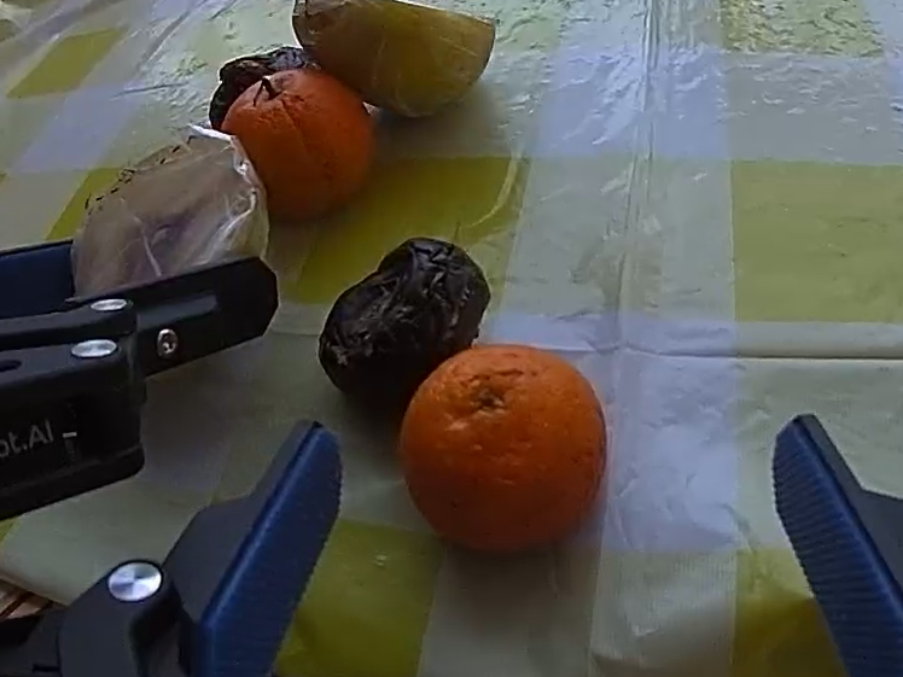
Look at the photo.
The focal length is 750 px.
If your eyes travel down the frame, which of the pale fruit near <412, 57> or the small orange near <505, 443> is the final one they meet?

The small orange

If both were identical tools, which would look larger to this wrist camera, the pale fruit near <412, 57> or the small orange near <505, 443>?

The small orange

